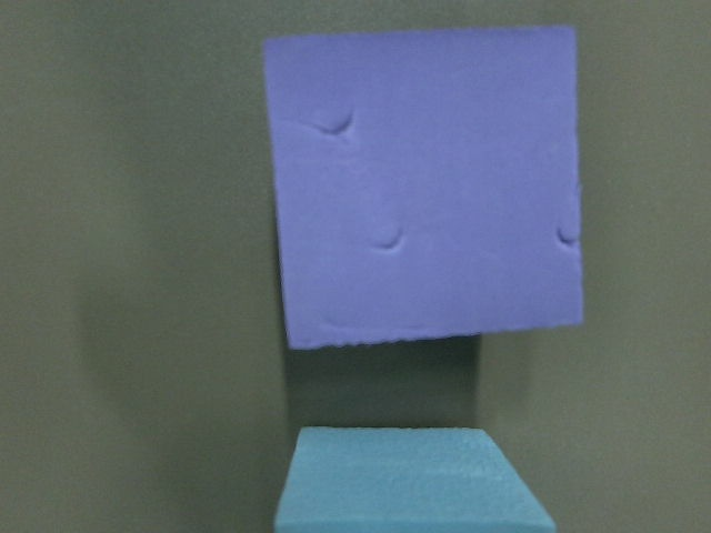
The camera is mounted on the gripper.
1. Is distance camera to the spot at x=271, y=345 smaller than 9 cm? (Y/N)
N
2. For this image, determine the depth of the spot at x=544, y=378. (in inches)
6.7 in
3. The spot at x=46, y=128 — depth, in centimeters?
14.9 cm
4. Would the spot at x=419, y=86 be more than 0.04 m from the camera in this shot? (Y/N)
Y
